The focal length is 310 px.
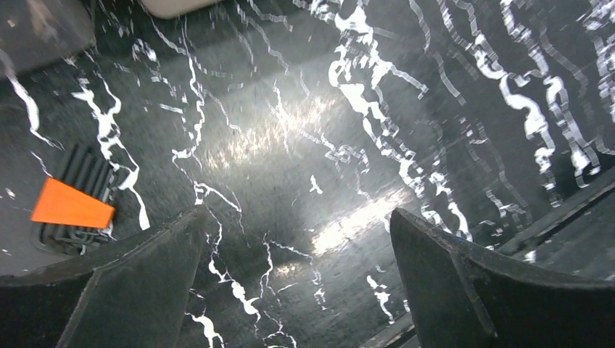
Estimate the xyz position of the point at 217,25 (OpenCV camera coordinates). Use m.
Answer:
(-0.069, -0.123, 0.253)

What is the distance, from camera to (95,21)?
0.775ft

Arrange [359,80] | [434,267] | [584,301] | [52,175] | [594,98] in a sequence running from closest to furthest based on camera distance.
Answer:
[584,301] → [434,267] → [52,175] → [359,80] → [594,98]

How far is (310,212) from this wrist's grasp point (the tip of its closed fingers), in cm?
10.6

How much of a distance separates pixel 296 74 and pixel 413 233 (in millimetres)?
184

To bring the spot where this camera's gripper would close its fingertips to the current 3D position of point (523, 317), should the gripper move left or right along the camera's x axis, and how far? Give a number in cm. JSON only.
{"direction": "right", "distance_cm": 4.6}

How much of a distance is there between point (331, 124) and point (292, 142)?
0.036m

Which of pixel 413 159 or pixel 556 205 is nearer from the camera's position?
pixel 413 159

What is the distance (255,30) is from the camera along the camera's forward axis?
0.847ft

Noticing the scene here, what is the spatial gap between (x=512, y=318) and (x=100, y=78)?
279 millimetres

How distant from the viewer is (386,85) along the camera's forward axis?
275mm

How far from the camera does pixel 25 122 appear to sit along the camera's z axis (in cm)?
22.2

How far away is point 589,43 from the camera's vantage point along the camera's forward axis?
320mm

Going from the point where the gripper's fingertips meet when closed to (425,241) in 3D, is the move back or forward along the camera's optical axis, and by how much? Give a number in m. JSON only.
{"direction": "back", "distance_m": 0.040}

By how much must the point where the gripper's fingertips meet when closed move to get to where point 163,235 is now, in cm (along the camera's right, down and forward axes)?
(-4.4, 0.2, -4.5)

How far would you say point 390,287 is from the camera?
10.27 inches

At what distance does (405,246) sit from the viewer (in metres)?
0.130

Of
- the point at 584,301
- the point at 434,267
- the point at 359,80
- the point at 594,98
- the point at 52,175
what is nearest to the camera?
the point at 584,301

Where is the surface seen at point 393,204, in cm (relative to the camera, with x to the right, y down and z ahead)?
(7.8, 2.4, 26.7)

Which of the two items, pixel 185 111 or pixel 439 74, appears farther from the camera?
pixel 439 74

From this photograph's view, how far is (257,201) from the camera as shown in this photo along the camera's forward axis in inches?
9.73

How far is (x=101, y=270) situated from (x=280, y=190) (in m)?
0.180

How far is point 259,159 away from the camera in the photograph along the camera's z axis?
0.821ft

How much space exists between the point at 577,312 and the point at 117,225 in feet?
0.830

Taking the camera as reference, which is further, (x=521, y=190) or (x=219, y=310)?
(x=521, y=190)

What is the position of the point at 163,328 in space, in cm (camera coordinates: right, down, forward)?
(-4.7, 5.1, 10.5)
